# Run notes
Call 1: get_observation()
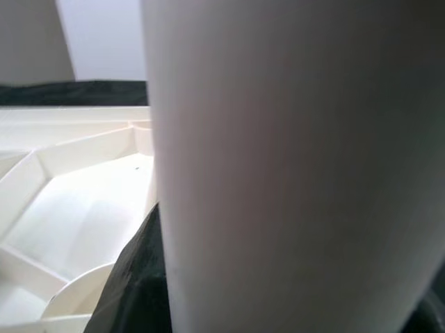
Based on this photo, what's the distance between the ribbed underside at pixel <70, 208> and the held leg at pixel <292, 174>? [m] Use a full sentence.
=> The distance separating the ribbed underside at pixel <70, 208> and the held leg at pixel <292, 174> is roughly 0.256 m.
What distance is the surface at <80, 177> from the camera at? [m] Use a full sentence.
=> The surface at <80, 177> appears at a camera distance of 0.301 m.
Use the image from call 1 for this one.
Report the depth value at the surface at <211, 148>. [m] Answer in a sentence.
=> The distance from the camera to the surface at <211, 148> comes out to 0.056 m.
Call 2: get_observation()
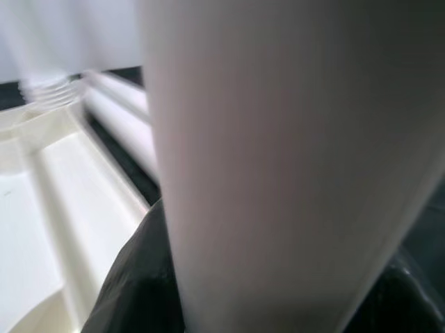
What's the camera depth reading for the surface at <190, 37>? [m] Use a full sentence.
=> As far as I can tell, the surface at <190, 37> is 0.051 m from the camera.
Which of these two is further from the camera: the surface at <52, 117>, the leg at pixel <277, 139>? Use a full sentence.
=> Comparing the leg at pixel <277, 139> and the surface at <52, 117>, the more distant object is the surface at <52, 117>.
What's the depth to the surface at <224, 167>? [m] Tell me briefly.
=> The depth at the surface at <224, 167> is 0.055 m.
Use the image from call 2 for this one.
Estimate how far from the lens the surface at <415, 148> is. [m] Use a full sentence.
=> The estimated depth of the surface at <415, 148> from the camera is 0.049 m.
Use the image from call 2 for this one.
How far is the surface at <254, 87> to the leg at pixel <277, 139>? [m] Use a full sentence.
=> A string stretched from the surface at <254, 87> to the leg at pixel <277, 139> would measure 0.010 m.
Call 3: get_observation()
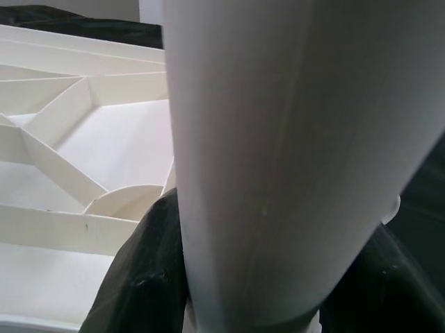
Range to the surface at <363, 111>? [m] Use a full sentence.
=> In this image, the depth of the surface at <363, 111> is roughly 0.047 m.
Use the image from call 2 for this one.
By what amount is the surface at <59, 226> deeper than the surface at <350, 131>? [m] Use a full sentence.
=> Relative to the surface at <350, 131>, the surface at <59, 226> is further back by 0.169 m.
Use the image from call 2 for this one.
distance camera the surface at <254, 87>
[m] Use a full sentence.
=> In camera coordinates, the surface at <254, 87> has a depth of 0.047 m.
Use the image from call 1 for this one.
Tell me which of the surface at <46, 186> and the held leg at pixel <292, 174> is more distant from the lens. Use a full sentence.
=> Comparing how far the surface at <46, 186> and the held leg at pixel <292, 174> are from the camera, the farther is the surface at <46, 186>.
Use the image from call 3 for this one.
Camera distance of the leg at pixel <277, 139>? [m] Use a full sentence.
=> The range from the camera to the leg at pixel <277, 139> is 0.050 m.
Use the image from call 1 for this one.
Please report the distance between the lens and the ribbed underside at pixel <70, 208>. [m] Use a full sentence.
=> The distance between the lens and the ribbed underside at pixel <70, 208> is 0.255 m.
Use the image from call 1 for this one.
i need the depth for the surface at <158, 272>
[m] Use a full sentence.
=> From the lens, the surface at <158, 272> is about 0.066 m away.
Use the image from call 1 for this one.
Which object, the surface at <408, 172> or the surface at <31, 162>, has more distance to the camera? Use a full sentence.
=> When the surface at <408, 172> and the surface at <31, 162> are compared by camera distance, the farther is the surface at <31, 162>.
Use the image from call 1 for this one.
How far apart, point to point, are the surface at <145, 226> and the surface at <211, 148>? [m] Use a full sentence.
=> A string stretched from the surface at <145, 226> to the surface at <211, 148> would measure 0.033 m.
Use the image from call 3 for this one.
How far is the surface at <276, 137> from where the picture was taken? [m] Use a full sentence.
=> The estimated depth of the surface at <276, 137> from the camera is 0.050 m.
